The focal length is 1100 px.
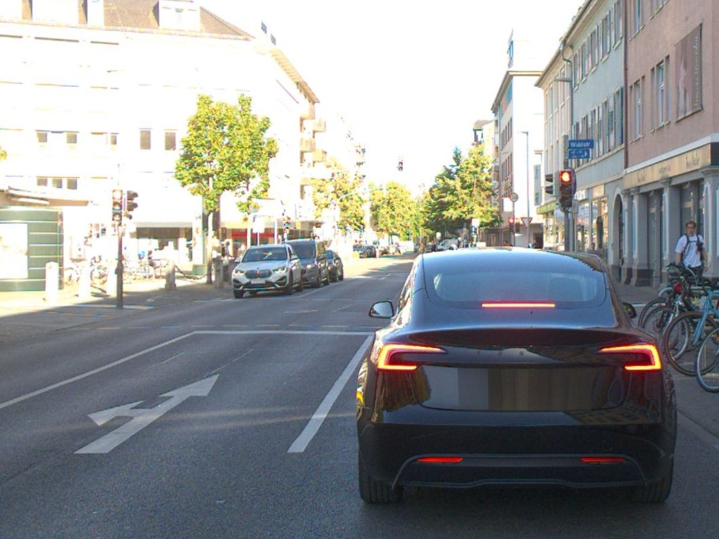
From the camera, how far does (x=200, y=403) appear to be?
1075 centimetres

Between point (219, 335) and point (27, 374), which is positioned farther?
point (219, 335)

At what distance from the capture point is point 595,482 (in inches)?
220

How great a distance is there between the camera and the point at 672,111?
3132 cm

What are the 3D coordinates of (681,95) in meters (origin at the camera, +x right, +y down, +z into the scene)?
(8.96, -4.61, 29.82)

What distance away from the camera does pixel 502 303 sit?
5.98 m

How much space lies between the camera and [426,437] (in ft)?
18.8

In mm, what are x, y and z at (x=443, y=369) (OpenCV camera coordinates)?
(436, 494, 5699)

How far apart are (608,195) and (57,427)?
1415 inches

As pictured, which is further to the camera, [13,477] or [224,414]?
[224,414]

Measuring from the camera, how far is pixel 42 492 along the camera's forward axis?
706 cm

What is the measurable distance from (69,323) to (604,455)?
20.5 metres

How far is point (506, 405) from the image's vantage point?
5.66 m

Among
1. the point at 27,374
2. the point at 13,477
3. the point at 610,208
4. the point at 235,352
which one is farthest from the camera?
the point at 610,208

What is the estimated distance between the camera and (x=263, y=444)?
858cm

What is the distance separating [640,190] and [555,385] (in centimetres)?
3201

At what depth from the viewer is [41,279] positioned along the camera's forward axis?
38.0 m

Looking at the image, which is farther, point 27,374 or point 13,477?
point 27,374

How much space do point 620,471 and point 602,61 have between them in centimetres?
4113

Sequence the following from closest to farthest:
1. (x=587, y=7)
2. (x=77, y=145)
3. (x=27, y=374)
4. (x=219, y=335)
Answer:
(x=27, y=374) → (x=219, y=335) → (x=587, y=7) → (x=77, y=145)

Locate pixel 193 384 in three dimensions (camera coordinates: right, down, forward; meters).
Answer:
(-1.77, 1.18, 12.15)

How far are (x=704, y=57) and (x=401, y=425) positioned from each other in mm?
24066

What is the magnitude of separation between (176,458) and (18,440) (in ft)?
5.76
